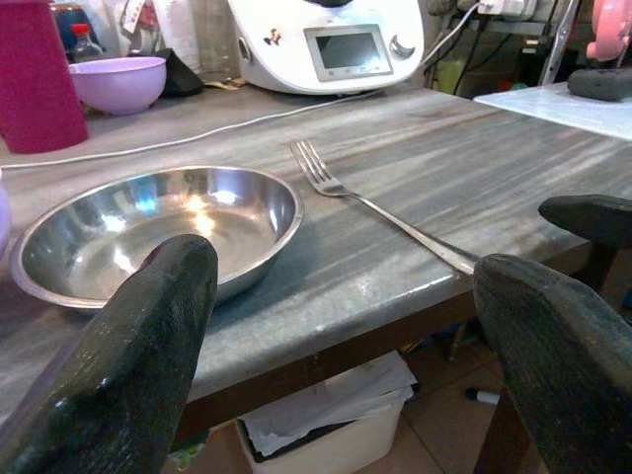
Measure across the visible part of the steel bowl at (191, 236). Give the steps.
Actual span ≈ 15.5 cm
Opposite edges: (12, 250), (298, 228)
Span in the image = √((298 − 12)² + (250 − 228)²) = 287 px
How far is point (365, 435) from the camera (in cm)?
76.3
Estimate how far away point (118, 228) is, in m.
0.27
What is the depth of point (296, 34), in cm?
56.4
